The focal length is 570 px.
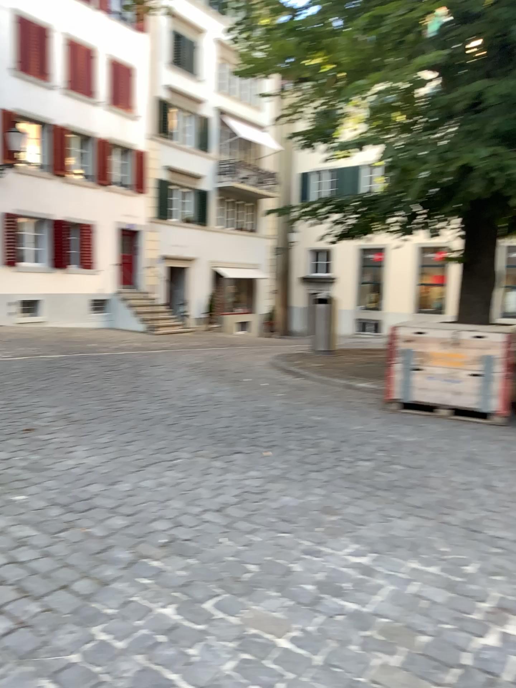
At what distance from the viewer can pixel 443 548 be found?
2.87 m

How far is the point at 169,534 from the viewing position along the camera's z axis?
283cm

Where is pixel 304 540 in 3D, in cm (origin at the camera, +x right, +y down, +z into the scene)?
(23, 102, 285)

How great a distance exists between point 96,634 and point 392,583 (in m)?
1.24

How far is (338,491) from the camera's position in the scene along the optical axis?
358cm

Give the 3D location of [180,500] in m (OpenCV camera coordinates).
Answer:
(-0.44, 0.94, 3.30)

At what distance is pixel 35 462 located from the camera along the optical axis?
3842 mm

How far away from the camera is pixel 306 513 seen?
126 inches

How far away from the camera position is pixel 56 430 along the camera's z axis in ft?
15.1

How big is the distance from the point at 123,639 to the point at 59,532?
0.98m

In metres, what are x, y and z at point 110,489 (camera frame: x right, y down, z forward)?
(-0.88, 0.91, 3.41)

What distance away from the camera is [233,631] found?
2.07m

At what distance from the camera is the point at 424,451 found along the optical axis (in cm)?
460

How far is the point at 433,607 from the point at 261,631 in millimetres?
735

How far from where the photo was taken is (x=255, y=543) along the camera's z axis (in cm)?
279
